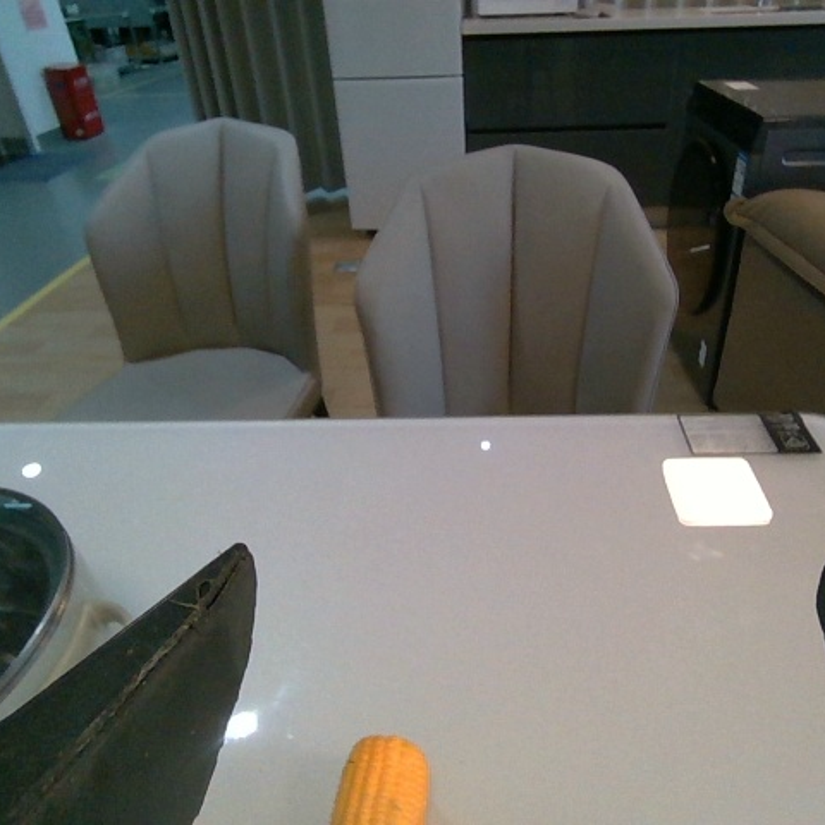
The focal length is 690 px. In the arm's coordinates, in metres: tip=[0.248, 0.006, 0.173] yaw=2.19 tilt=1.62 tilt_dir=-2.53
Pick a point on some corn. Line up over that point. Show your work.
Corn: pixel (385, 777)
Spot straight below the gripper: below the image
Gap right in the image ≈ -0.067 m
Gap up in the image ≈ 0.163 m
Image right, in the arm's axes = (cos(yaw), sin(yaw)) = (cos(2.19), sin(2.19)) = (-0.580, 0.814)
Image up, in the arm's axes = (-sin(yaw), cos(yaw)) = (-0.814, -0.580)
Move = gap right * image right + gap up * image up = -0.067 * (-0.580, 0.814) + 0.163 * (-0.814, -0.580) = (-0.094, -0.149) m
New position = tip + move = (0.248, 0.006) + (-0.094, -0.149) = (0.154, -0.143) m
Length of the move = sqrt((-0.094)^2 + (-0.149)^2) = 0.176 m
Already lined up (within 0.02 m)? 0.176 >= 0.02, so no
